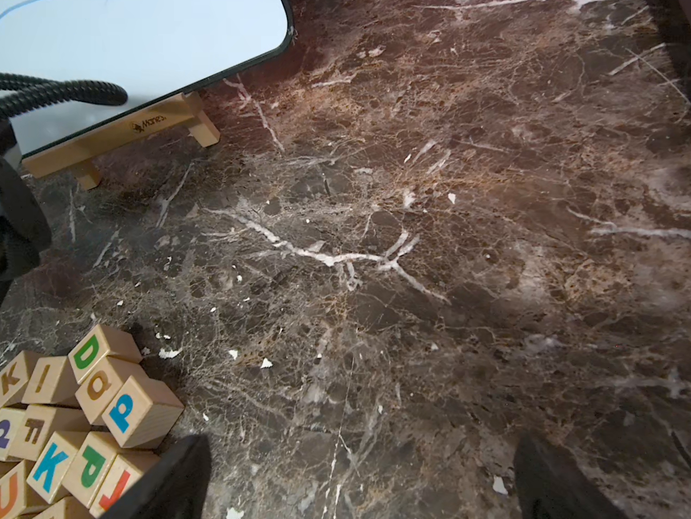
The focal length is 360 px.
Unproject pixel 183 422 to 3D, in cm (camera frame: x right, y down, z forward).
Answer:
(-10.8, 10.2, 24.9)

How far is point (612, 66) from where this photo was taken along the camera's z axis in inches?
9.53

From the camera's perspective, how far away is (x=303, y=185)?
11.79 inches

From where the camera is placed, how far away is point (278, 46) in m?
0.297

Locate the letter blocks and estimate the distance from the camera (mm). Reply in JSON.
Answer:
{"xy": [34, 449], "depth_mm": 246}

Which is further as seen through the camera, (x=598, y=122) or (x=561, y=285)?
(x=598, y=122)

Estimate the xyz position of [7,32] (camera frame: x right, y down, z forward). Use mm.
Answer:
(-284, -178, 304)

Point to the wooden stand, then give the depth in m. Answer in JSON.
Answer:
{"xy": [148, 124], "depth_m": 0.325}

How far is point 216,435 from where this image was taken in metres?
0.237

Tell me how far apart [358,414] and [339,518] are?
4.8cm

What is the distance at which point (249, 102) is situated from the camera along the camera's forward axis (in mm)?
373

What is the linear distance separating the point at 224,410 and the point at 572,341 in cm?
21.4

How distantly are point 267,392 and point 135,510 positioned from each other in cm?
17.0

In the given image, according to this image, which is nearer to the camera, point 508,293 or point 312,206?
point 508,293

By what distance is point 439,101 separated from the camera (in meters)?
0.284

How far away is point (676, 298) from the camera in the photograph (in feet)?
0.581

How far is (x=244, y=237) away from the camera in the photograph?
29.9cm

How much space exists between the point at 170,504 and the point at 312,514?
14.5cm

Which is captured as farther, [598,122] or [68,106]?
[68,106]
